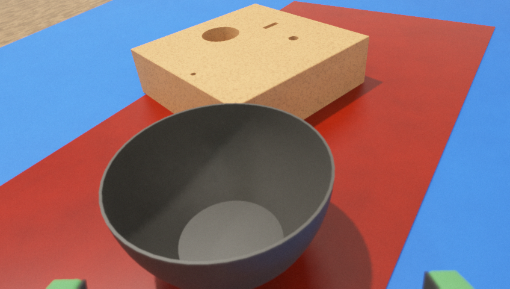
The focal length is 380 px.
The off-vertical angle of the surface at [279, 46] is 90°.
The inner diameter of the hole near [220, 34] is 3.6 centimetres.
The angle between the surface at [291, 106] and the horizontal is 90°.
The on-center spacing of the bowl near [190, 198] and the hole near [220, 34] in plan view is 20.6 centimetres.
